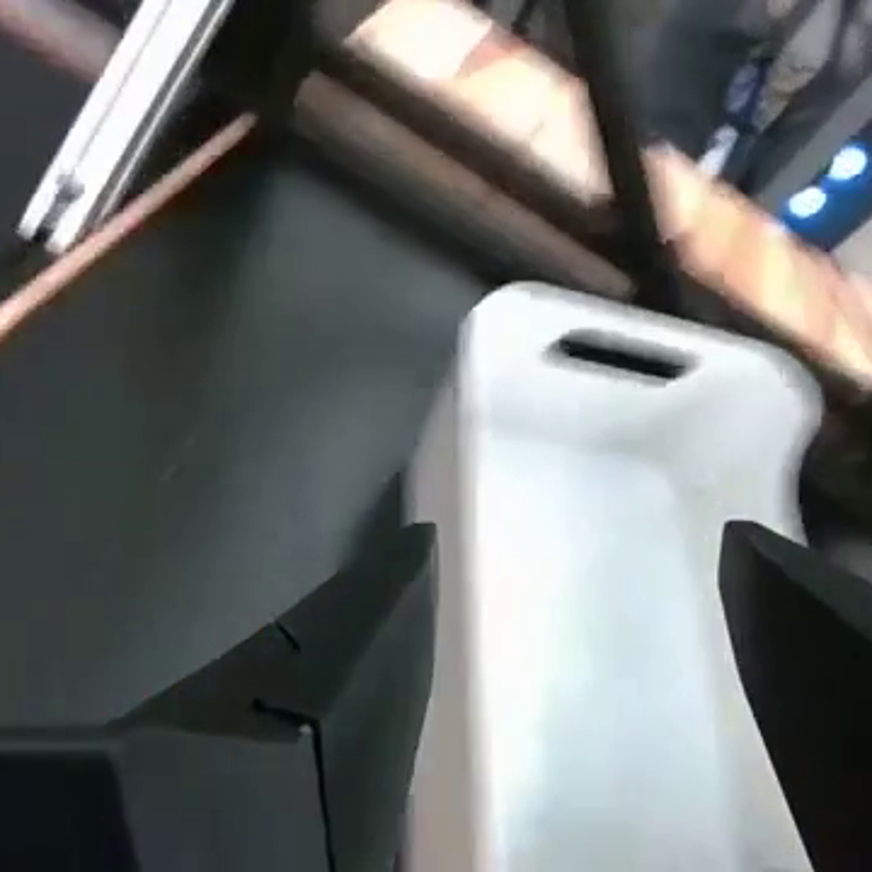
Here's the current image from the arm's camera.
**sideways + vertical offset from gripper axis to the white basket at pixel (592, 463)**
Right by 1.8 cm, then down by 7.9 cm

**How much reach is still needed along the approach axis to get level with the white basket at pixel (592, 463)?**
Roughly 23.0 cm

